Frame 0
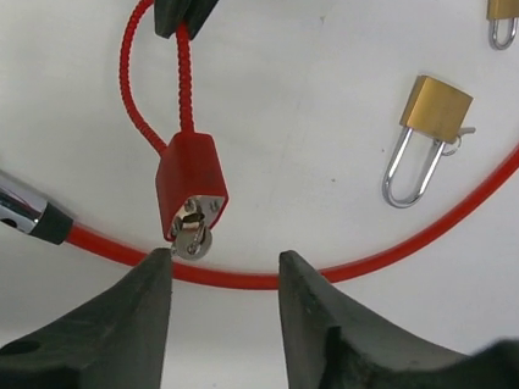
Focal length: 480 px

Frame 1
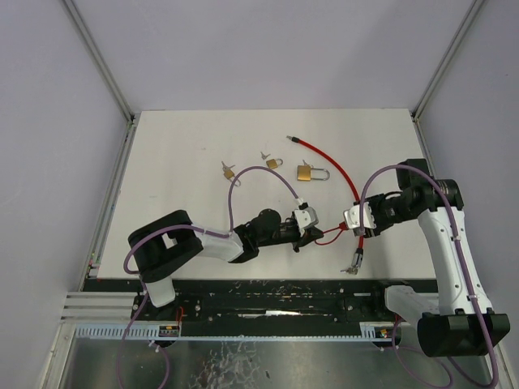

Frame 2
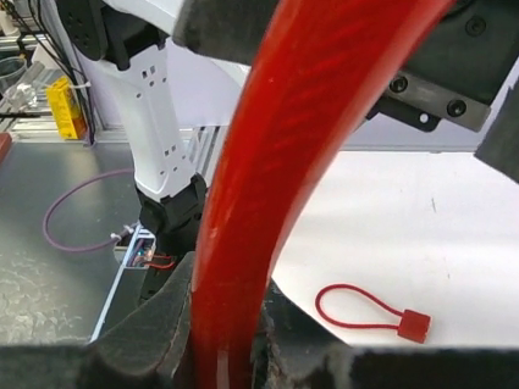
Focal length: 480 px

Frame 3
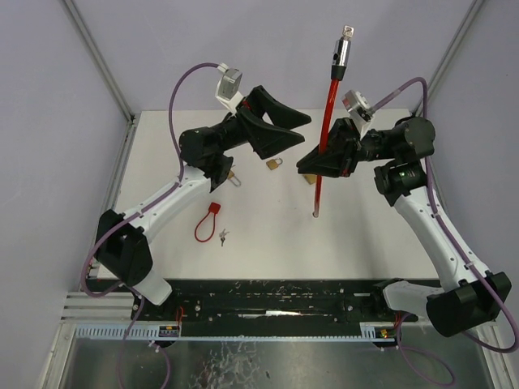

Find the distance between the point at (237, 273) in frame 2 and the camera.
7.1cm

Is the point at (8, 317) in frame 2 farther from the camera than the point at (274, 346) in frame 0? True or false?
true

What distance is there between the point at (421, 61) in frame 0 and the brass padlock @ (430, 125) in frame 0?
5.5cm

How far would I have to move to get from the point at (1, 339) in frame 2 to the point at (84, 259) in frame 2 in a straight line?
15.9cm

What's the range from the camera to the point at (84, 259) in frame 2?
71.4cm

